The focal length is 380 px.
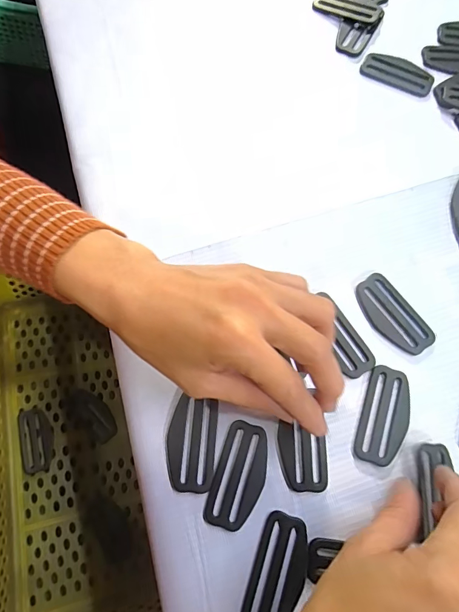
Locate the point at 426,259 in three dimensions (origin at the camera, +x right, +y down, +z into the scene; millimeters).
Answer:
(140, -33, 270)

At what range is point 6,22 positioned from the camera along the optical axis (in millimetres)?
442

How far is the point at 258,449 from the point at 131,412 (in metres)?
0.082

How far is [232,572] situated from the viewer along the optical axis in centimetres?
21.3

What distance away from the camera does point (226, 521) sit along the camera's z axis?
21.9cm

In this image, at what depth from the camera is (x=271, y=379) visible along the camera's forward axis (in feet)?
0.583

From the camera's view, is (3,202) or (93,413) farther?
(93,413)

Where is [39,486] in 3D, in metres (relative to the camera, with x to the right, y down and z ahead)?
(-0.182, 0.173, 0.363)

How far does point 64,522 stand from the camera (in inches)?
14.13

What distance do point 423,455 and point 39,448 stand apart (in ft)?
1.118

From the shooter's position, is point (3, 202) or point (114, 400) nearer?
point (3, 202)

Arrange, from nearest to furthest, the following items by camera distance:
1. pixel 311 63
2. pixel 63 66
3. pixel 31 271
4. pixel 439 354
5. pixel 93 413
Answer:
1. pixel 31 271
2. pixel 439 354
3. pixel 63 66
4. pixel 311 63
5. pixel 93 413

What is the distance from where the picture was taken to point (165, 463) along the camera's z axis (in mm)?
228

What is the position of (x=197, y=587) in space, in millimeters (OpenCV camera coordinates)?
(-18, 156, 210)

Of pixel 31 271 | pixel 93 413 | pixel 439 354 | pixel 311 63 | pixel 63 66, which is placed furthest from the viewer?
pixel 93 413

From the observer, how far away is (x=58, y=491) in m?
0.366

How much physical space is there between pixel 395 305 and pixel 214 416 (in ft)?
0.467

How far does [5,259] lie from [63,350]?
21.3 centimetres

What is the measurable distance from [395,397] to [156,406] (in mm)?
151

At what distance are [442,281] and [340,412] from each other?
11.8 cm

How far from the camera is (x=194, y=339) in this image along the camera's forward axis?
0.580 ft

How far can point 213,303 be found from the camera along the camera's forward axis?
17.8cm

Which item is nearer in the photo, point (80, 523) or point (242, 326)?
point (242, 326)
